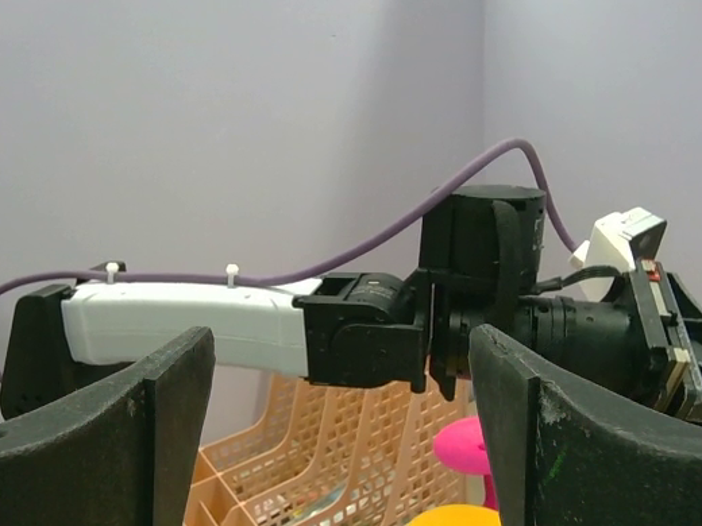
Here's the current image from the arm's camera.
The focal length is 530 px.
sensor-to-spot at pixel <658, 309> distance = 29.8 centimetres
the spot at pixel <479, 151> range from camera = 100.2 centimetres
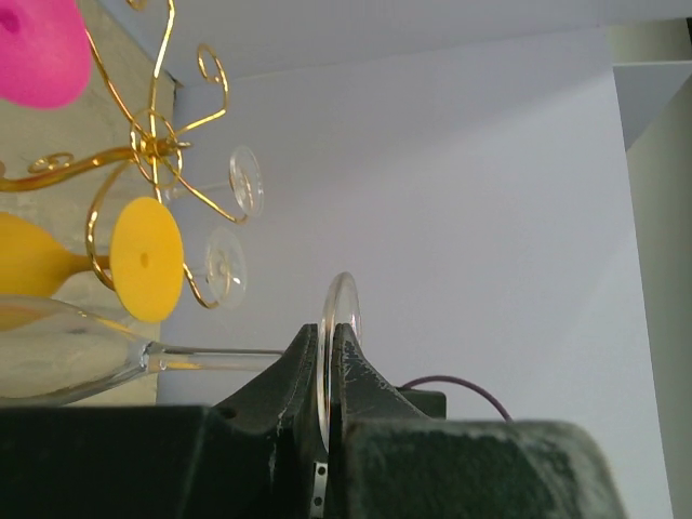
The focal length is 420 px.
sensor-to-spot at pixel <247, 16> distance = 78.5 centimetres
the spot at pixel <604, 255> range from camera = 78.5 centimetres
